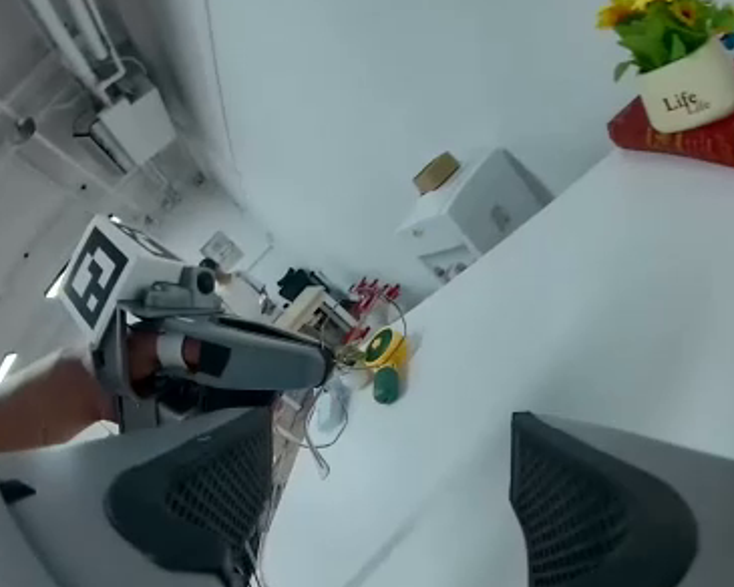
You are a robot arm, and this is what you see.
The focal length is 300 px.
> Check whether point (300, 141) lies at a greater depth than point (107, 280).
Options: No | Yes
Yes
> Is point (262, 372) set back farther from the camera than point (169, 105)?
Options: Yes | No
No
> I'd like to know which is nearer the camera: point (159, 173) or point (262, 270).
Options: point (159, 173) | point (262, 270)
point (159, 173)
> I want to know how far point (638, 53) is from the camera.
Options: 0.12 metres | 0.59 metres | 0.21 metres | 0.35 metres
0.21 metres
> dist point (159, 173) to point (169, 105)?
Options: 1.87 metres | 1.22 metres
1.22 metres
